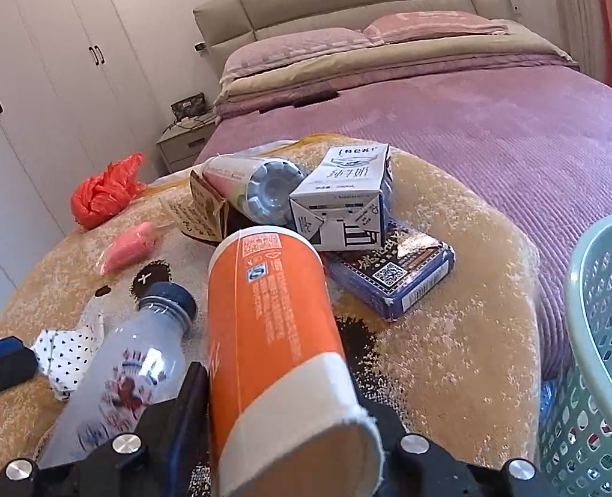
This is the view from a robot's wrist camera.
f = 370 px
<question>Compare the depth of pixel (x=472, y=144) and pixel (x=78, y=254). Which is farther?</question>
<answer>pixel (x=472, y=144)</answer>
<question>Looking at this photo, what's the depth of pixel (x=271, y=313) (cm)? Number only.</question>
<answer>10.6</answer>
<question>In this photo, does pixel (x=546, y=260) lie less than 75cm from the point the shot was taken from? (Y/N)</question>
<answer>Y.</answer>
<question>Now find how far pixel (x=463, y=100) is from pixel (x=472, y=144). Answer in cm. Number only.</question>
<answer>38.3</answer>
